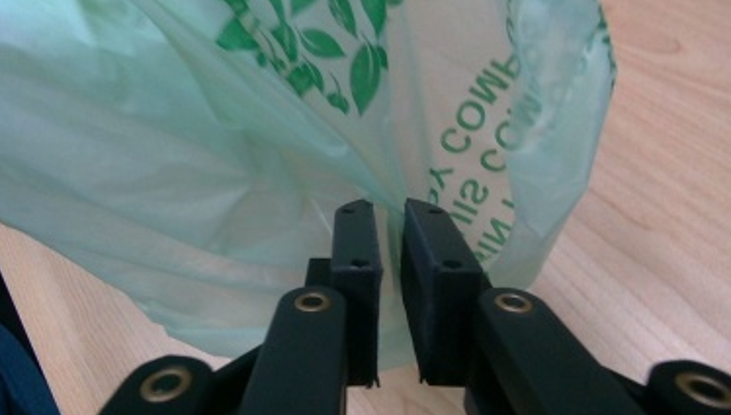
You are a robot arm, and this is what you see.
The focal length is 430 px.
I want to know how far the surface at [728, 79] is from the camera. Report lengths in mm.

about 217 millimeters

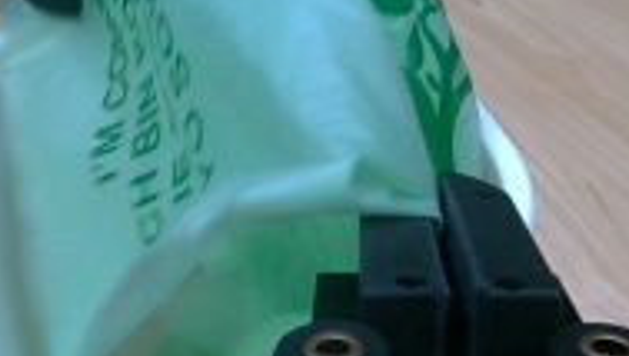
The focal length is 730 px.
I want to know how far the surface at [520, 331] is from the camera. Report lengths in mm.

about 75 millimeters

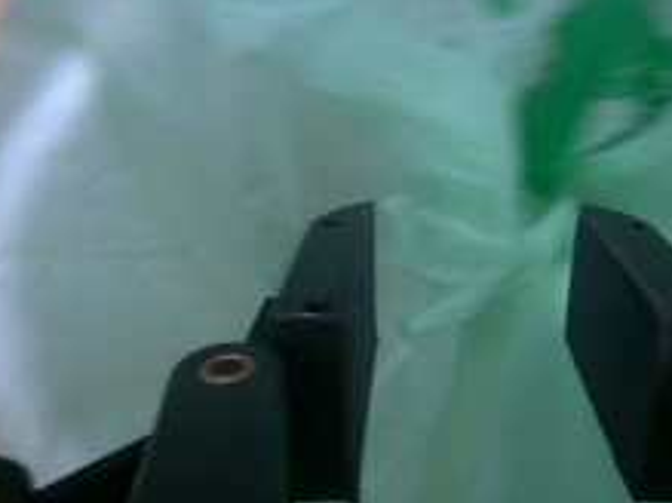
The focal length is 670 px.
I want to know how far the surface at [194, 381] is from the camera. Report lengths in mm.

about 70 millimeters

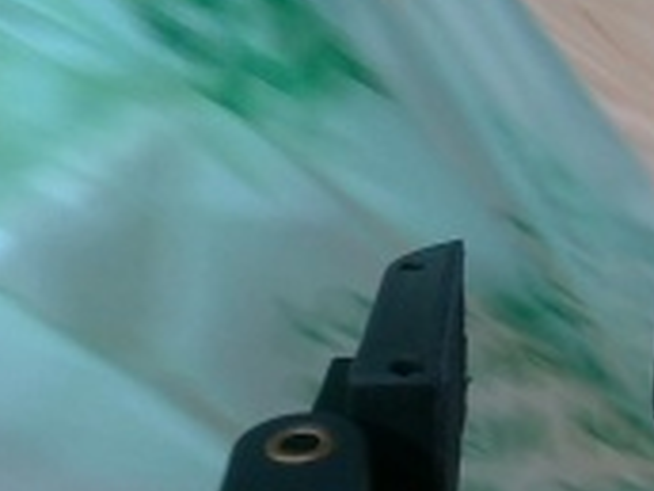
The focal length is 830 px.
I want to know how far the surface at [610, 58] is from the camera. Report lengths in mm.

about 306 millimeters

